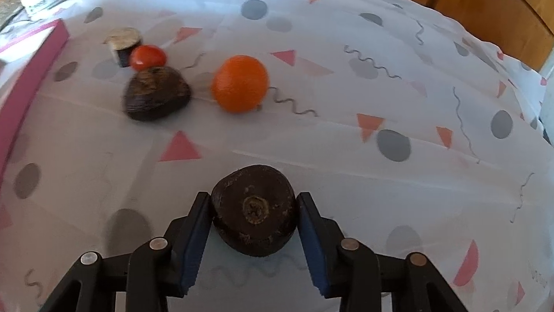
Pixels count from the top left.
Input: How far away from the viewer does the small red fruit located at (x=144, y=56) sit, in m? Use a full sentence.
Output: From the viewpoint of this photo, the small red fruit located at (x=144, y=56) is 0.169 m away.
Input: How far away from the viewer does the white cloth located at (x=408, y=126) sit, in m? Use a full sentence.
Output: From the viewpoint of this photo, the white cloth located at (x=408, y=126) is 0.167 m away.
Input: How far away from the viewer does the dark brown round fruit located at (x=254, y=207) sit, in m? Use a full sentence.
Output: From the viewpoint of this photo, the dark brown round fruit located at (x=254, y=207) is 0.105 m away.
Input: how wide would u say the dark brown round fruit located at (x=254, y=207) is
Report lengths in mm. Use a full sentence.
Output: To fit around the dark brown round fruit located at (x=254, y=207), the fingers should spread 40 mm.
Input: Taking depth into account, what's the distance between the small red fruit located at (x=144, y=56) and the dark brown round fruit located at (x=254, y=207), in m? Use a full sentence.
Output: Measured point to point, the small red fruit located at (x=144, y=56) and the dark brown round fruit located at (x=254, y=207) are 0.143 m apart.
